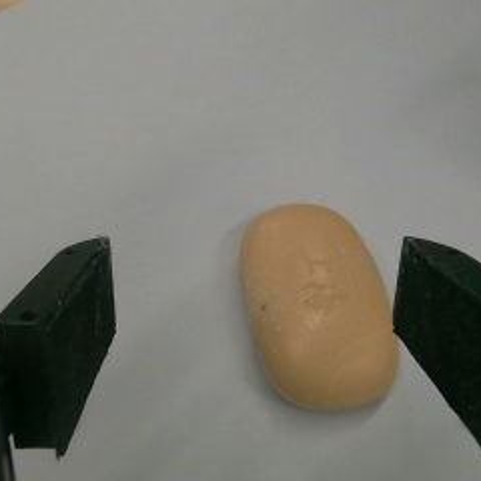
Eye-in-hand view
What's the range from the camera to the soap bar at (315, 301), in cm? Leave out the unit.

16.8

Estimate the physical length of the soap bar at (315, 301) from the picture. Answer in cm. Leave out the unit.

8.8

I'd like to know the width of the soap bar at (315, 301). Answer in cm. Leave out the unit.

5.6

